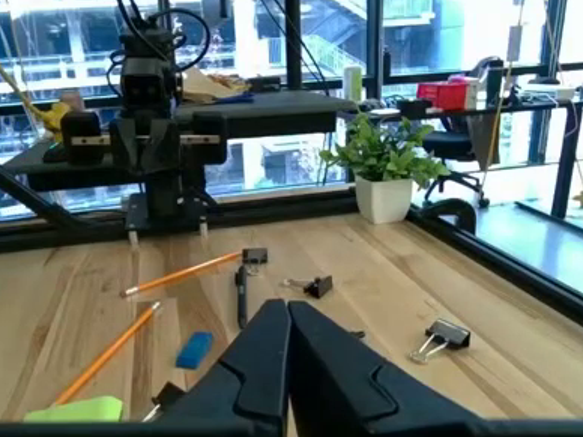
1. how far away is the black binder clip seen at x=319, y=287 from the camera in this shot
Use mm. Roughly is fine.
around 539mm
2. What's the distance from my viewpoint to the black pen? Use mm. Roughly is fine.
around 582mm
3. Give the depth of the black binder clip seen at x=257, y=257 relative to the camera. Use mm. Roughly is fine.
around 641mm
